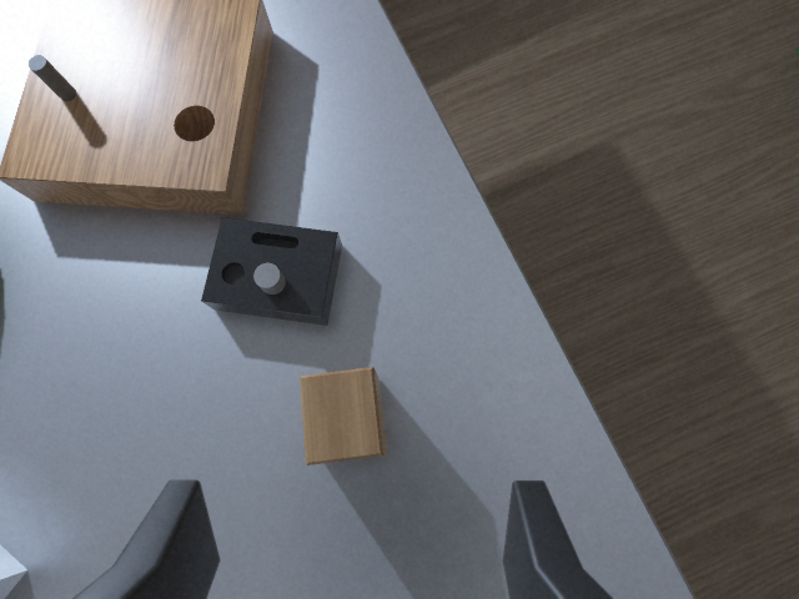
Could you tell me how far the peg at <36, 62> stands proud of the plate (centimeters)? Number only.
2.6
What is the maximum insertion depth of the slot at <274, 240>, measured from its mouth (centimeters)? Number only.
0.8
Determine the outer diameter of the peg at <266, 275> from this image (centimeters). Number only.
1.3
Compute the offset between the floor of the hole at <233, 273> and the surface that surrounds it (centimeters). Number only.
0.5
